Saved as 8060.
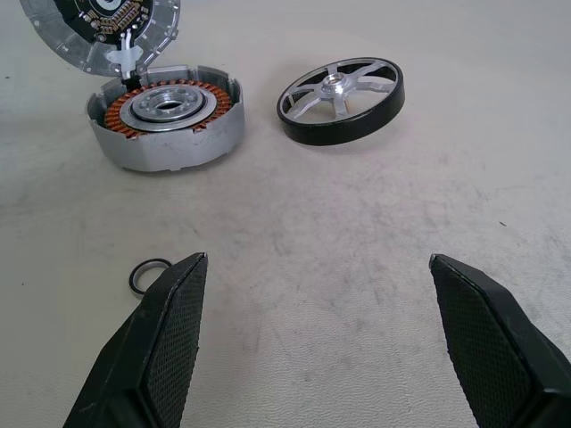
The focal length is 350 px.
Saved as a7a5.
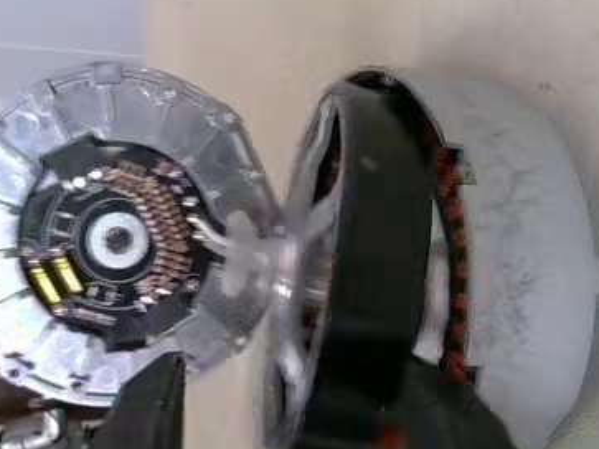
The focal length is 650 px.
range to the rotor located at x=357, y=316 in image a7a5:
95 millimeters
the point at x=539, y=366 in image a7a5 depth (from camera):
107 millimeters
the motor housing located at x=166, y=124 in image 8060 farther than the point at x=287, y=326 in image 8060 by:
69 millimeters
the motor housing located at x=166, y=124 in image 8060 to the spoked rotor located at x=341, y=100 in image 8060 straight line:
109 millimeters
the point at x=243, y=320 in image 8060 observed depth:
135 millimeters
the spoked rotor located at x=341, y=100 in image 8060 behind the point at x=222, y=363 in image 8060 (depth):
101 millimeters
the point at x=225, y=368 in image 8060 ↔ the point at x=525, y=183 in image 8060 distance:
184 millimeters
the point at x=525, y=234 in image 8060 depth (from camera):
165 millimeters
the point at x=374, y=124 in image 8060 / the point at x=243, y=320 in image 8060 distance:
137 millimeters
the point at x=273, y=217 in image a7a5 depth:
177 millimeters
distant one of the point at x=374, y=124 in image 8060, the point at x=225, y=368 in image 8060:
The point at x=374, y=124 in image 8060
